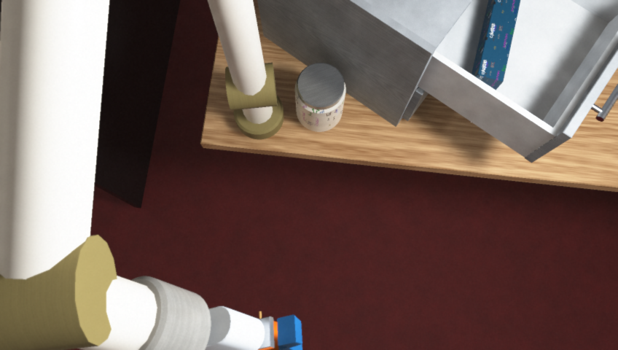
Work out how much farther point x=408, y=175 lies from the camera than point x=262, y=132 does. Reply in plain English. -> 2.8ft farther.
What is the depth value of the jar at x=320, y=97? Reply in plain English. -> Its depth is about 2.6ft.
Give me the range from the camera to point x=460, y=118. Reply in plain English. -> The depth is 3.0ft.
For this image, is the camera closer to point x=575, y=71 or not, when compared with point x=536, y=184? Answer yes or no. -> yes
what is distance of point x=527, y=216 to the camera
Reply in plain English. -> The camera is 5.5ft from point x=527, y=216.
